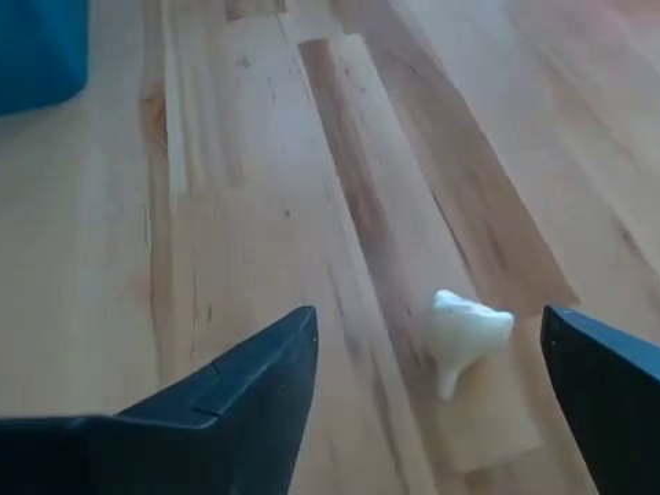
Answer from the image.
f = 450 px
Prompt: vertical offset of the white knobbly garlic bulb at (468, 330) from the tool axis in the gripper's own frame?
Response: 32 millimeters down.

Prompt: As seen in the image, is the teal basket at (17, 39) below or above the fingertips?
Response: Above.

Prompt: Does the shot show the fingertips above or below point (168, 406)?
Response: Above.

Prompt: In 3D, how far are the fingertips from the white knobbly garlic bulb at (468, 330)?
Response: 61 millimeters.

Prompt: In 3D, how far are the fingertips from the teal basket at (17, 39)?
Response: 273 millimeters.

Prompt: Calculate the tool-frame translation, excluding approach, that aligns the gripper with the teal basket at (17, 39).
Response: 209 millimeters left, 77 millimeters up.

